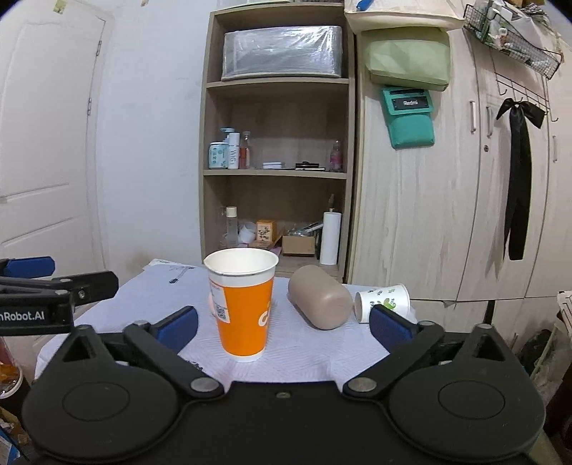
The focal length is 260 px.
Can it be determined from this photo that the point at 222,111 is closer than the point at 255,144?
Yes

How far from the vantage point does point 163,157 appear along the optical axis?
1.164 m

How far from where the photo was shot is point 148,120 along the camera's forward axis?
3.657ft

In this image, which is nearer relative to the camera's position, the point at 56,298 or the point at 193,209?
the point at 56,298

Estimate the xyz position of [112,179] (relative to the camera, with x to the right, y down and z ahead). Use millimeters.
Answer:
(-939, -372, 1223)

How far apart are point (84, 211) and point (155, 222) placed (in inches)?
17.22

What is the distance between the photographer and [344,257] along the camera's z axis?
2.723 feet

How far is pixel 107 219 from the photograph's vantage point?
4.247 feet

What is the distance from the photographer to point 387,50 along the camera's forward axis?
19.58 inches

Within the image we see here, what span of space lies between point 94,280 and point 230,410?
0.136m

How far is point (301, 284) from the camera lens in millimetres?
426

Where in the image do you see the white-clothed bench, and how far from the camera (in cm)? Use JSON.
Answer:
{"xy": [304, 358], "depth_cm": 33.0}

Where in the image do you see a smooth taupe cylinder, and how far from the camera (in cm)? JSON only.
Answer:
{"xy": [320, 302], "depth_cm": 37.7}

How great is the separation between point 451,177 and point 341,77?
44.7cm

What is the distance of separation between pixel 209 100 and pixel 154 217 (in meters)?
0.727

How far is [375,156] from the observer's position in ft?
2.167

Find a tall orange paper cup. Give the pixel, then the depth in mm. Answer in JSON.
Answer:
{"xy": [243, 304], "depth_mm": 283}

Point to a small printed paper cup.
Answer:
[383,302]

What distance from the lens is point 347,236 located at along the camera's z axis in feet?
2.646

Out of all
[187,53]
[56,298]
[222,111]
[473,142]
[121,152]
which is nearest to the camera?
[56,298]

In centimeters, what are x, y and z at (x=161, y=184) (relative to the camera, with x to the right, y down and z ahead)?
(-60.3, -31.0, 120.5)
